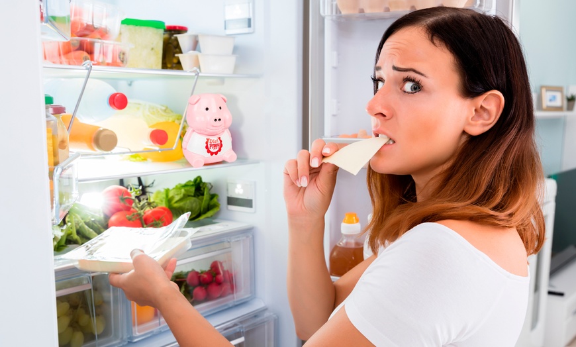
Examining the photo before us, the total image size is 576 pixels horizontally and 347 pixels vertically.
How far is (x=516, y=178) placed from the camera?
3.04ft

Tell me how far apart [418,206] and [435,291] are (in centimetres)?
21

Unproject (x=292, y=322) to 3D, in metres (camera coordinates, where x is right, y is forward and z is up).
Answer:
(0.02, 1.82, -0.50)

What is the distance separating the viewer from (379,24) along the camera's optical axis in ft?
5.45

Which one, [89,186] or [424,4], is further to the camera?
[89,186]

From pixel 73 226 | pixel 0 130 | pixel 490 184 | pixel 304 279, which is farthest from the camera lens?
pixel 73 226

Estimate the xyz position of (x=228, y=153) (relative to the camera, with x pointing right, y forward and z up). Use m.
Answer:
(-0.19, 1.77, 0.06)

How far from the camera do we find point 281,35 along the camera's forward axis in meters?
1.73

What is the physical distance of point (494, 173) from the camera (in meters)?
0.91

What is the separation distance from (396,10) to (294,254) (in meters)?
0.71

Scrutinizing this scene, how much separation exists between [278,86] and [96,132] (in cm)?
62

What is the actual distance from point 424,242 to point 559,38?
3363 mm

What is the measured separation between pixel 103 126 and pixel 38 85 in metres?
0.94

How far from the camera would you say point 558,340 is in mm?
2961

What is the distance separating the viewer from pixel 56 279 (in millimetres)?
1373

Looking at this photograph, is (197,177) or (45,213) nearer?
(45,213)

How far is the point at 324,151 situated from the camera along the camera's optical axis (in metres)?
1.09

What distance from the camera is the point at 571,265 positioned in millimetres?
3562

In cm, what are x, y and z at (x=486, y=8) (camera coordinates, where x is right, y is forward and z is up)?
(53, 143, 44)

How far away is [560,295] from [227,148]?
7.41ft

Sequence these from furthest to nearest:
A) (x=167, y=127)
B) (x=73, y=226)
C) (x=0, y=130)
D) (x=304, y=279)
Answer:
(x=167, y=127) → (x=73, y=226) → (x=304, y=279) → (x=0, y=130)

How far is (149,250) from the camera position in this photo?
1183mm

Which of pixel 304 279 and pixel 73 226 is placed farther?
pixel 73 226
